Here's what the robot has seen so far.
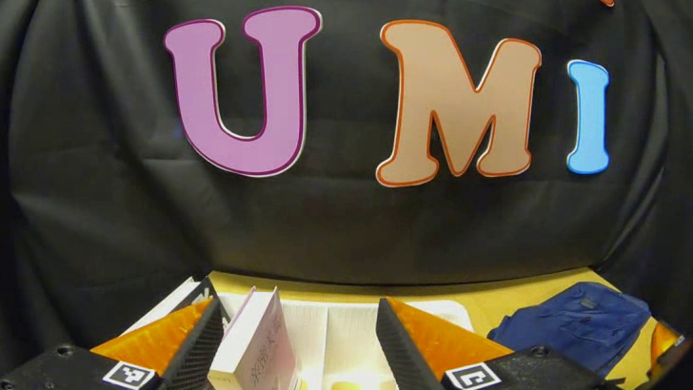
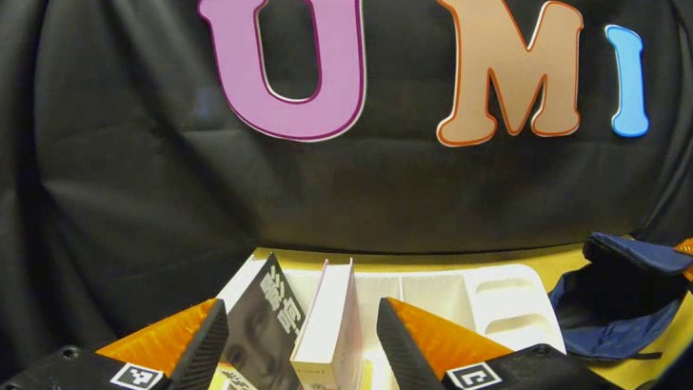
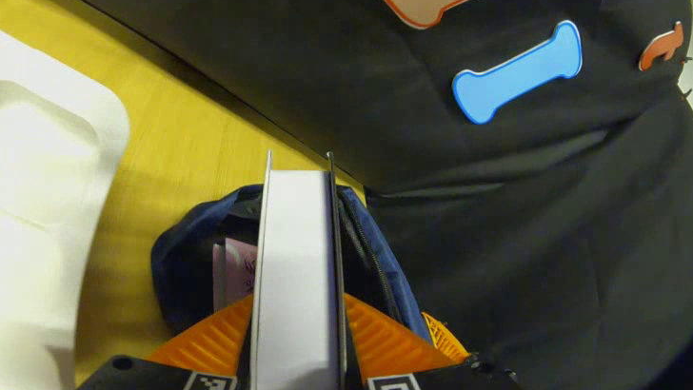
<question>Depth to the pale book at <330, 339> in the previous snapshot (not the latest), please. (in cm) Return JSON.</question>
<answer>{"estimate_cm": 20.2}</answer>
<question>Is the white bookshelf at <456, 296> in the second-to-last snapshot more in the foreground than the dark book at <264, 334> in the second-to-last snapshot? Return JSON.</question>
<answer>{"estimate": false}</answer>
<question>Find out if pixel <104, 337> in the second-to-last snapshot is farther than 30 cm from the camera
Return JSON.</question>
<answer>{"estimate": true}</answer>
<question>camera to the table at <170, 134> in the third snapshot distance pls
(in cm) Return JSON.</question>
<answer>{"estimate_cm": 37.0}</answer>
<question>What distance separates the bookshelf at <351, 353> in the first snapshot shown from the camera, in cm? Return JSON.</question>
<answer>{"estimate_cm": 40.7}</answer>
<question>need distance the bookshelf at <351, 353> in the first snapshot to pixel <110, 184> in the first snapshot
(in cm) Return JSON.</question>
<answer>{"estimate_cm": 60.6}</answer>
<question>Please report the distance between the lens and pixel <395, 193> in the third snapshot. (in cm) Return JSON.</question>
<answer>{"estimate_cm": 81.1}</answer>
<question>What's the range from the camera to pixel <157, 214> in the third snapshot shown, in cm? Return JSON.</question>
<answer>{"estimate_cm": 32.0}</answer>
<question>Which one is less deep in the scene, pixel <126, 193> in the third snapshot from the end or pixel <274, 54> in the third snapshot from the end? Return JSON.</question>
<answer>{"estimate": "pixel <274, 54> in the third snapshot from the end"}</answer>
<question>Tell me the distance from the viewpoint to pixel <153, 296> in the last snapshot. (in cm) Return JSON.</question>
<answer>{"estimate_cm": 28.2}</answer>
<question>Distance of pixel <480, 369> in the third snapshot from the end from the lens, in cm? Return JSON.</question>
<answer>{"estimate_cm": 7.2}</answer>
